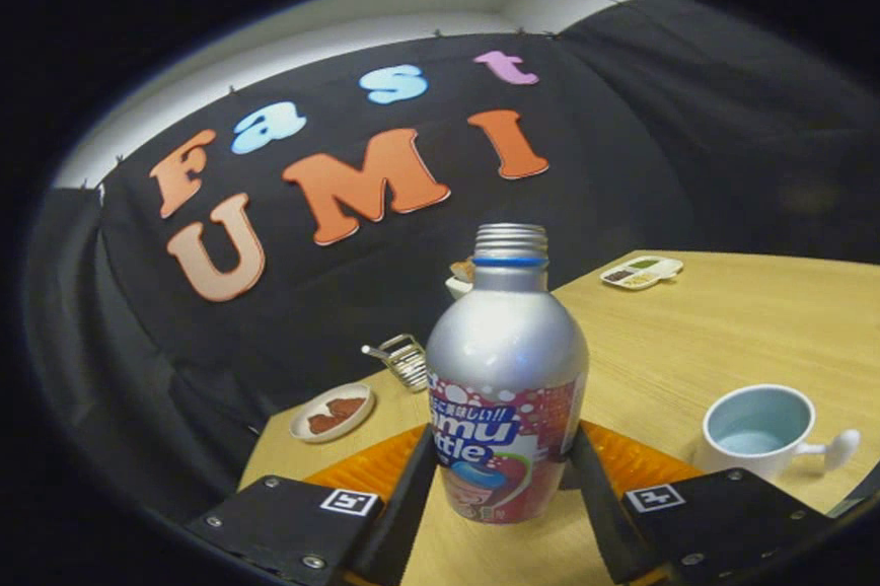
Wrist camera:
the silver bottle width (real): 6 centimetres
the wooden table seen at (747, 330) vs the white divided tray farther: the white divided tray
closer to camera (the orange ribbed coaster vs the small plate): the orange ribbed coaster
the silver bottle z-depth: 10 centimetres
